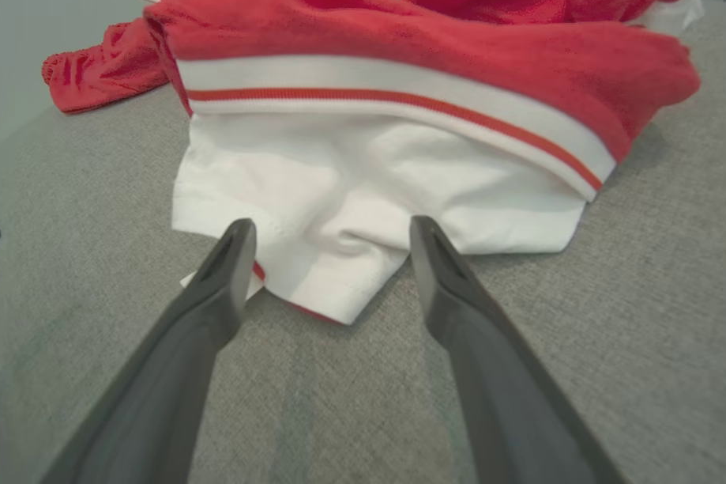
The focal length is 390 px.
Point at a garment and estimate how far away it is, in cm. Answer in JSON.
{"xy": [453, 103], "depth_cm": 12.6}
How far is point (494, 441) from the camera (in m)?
0.061
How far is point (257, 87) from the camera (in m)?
0.133
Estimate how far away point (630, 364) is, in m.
0.111
